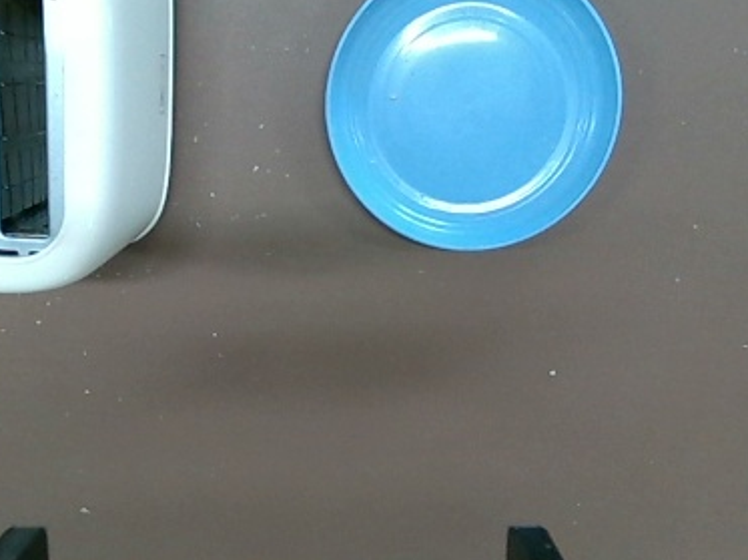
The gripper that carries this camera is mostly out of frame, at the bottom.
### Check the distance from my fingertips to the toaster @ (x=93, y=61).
28.6 centimeters

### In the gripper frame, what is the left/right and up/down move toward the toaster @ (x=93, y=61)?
left: 10.6 centimeters, then up: 13.5 centimeters

